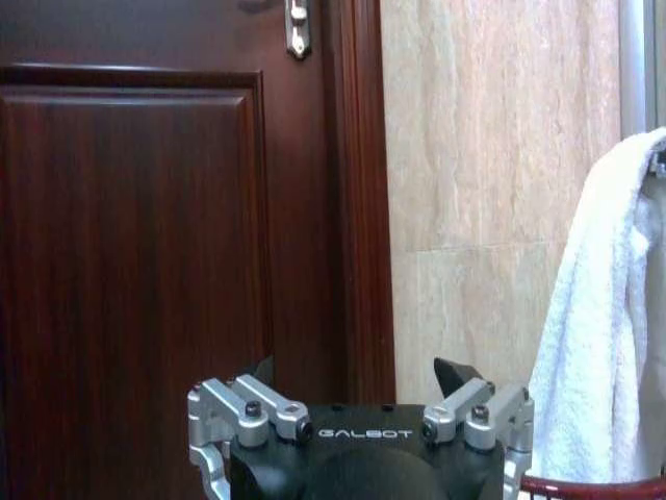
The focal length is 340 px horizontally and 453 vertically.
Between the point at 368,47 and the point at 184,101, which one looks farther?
the point at 184,101

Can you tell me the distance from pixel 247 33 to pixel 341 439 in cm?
62.2

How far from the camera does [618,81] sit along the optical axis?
65.9 cm

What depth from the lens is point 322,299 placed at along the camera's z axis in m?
0.65

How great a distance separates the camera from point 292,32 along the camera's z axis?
0.62m

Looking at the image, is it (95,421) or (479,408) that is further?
(95,421)

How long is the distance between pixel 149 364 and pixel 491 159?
2.164 feet

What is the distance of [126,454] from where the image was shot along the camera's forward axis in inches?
22.84

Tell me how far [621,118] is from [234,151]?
29.09 inches

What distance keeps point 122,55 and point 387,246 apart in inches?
19.94

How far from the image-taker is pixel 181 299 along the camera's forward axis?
596mm

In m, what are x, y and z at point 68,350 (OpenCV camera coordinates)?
(-0.450, 0.124, 0.559)

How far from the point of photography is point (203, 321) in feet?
1.98

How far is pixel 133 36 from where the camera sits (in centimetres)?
57.5

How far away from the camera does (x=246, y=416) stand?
13.7 cm

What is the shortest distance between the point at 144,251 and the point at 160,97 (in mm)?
202

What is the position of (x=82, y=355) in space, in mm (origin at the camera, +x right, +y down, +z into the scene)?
(-429, 131, 564)

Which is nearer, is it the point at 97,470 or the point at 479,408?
the point at 479,408

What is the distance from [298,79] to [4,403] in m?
0.63

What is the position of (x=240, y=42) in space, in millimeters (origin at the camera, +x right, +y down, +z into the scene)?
(-176, -283, 611)

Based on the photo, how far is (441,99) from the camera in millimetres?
585
